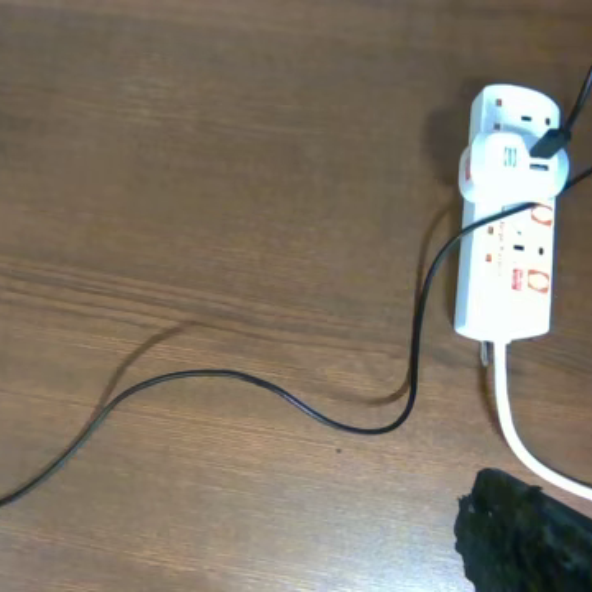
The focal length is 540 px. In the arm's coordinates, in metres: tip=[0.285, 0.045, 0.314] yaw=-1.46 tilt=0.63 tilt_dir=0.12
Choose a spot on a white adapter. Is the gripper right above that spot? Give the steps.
White adapter: at (508, 180)
Where the gripper would land: (222, 425)
Gap right in the picture ≈ 0.208 m
Gap up in the picture ≈ 0.177 m
Picture right, in the arm's axes = (cos(yaw), sin(yaw)) = (cos(-1.46), sin(-1.46)) = (0.111, -0.994)
Picture up, in the arm's axes = (-sin(yaw), cos(yaw)) = (0.994, 0.111)
Move = gap right * picture right + gap up * picture up = 0.208 * (0.111, -0.994) + 0.177 * (0.994, 0.111) = (0.199, -0.187) m
Goal = tip + move = (0.285, 0.045) + (0.199, -0.187) = (0.484, -0.142) m
Length of the move = sqrt(0.199^2 + (-0.187)^2) = 0.273 m
Lined up (within 0.02 m)? 0.273 >= 0.02, so no
